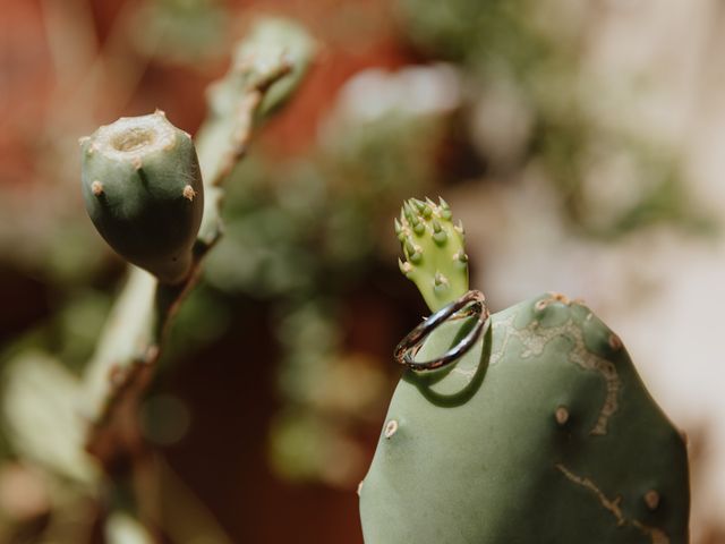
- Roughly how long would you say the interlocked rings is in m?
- 0.021 m.
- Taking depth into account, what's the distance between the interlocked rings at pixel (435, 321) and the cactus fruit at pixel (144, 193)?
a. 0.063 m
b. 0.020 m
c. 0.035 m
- a
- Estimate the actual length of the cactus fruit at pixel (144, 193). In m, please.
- 0.034 m.
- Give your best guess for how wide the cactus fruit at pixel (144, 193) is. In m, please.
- 0.024 m.
